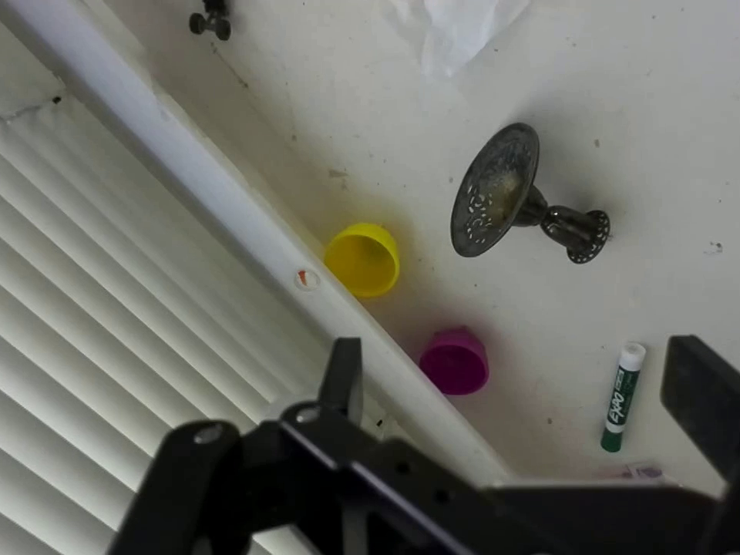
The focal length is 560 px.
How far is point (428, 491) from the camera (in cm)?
8.6
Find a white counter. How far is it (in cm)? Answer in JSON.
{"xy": [684, 169], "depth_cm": 39.0}
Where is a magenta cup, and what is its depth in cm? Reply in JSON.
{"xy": [455, 361], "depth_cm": 50.9}
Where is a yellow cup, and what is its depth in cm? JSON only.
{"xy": [363, 261], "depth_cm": 46.5}
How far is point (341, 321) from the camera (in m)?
0.43
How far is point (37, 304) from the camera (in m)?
0.31
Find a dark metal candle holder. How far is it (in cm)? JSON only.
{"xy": [503, 197], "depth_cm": 38.0}
